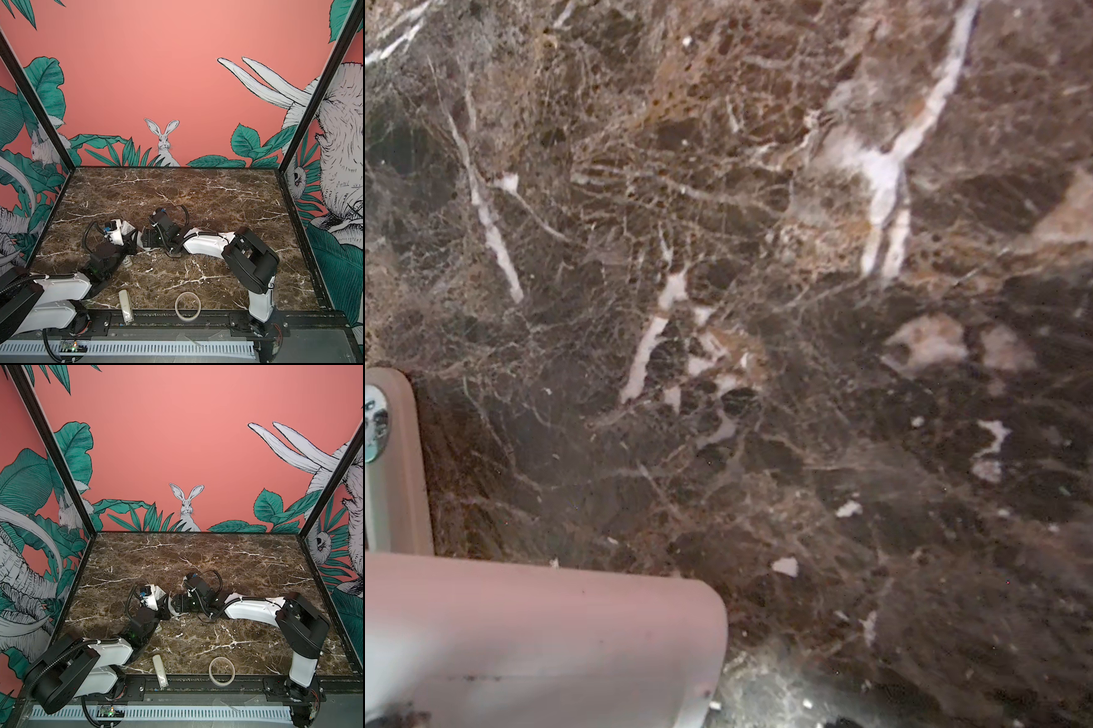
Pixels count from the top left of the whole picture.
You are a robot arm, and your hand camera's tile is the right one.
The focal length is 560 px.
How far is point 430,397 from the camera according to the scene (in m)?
0.19

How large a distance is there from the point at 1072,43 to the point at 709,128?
8.2 centimetres

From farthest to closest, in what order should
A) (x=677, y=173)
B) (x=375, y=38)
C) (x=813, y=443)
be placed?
1. (x=375, y=38)
2. (x=677, y=173)
3. (x=813, y=443)

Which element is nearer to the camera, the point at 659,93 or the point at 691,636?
the point at 691,636

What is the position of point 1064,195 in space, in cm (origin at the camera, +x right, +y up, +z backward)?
(6.8, 3.2, -14.1)

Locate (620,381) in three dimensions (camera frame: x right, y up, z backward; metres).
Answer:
(-0.033, -0.005, -0.167)

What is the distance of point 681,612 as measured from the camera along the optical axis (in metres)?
0.12

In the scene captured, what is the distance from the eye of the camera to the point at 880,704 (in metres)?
0.13

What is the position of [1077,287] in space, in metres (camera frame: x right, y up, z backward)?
(0.069, 0.013, -0.137)

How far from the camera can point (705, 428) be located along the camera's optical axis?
0.510 ft

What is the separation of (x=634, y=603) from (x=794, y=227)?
0.323 feet

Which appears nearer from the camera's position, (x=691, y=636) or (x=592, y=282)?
(x=691, y=636)

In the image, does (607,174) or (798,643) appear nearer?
(798,643)

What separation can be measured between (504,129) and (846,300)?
0.14 meters

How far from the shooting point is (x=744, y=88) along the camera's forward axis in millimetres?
171

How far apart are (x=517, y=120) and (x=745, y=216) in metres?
0.10

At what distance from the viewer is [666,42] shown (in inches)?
7.20

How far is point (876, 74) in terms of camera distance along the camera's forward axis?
6.27 inches

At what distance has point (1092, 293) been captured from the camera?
0.445 feet

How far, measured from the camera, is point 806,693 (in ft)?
0.44

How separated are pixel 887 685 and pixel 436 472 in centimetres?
15.4

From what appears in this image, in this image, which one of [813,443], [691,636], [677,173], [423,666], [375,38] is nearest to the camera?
[423,666]

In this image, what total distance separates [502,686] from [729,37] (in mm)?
170
